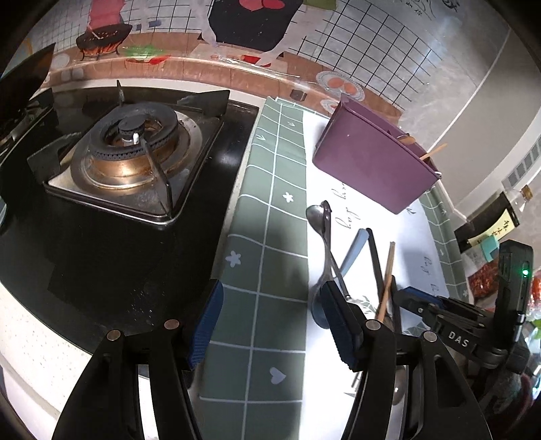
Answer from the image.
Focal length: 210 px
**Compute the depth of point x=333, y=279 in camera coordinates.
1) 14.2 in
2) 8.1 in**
2

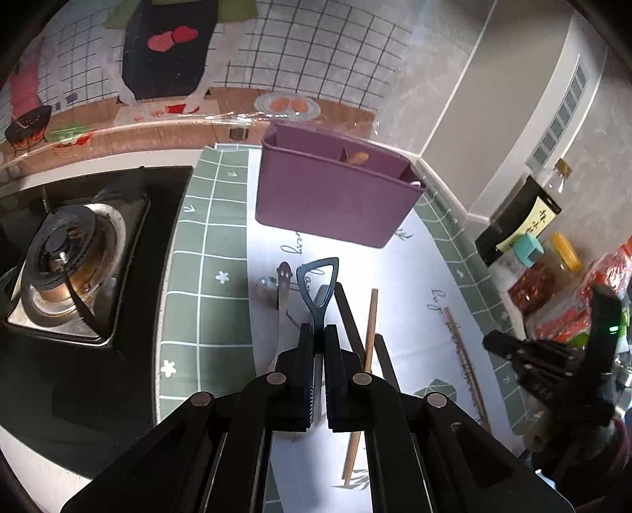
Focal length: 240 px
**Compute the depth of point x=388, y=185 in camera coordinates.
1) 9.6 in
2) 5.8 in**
1

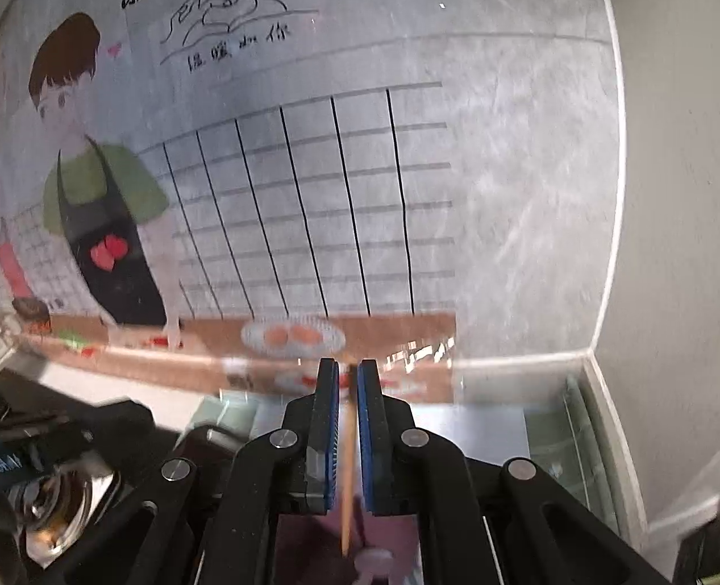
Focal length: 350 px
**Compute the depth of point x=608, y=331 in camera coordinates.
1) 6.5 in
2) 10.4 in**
2

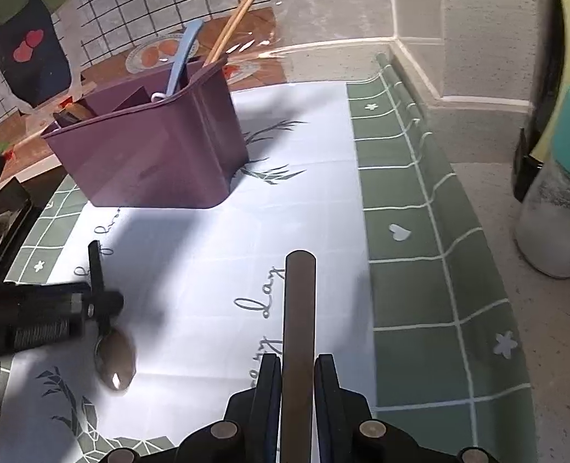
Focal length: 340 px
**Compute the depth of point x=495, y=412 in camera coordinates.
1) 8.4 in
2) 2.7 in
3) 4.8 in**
3

